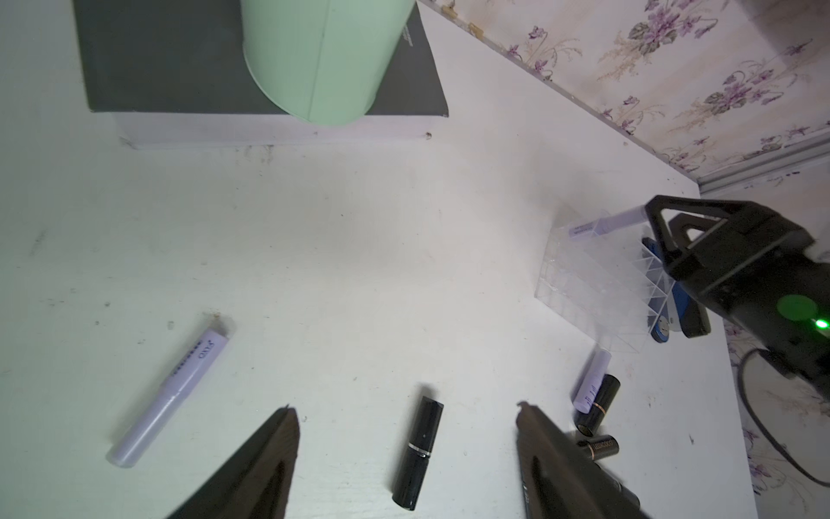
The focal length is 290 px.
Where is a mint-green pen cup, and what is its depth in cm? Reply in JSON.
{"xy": [318, 46], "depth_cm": 17.1}
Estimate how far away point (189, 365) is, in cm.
19.1
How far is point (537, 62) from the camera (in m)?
0.479
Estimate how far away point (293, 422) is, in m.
0.092
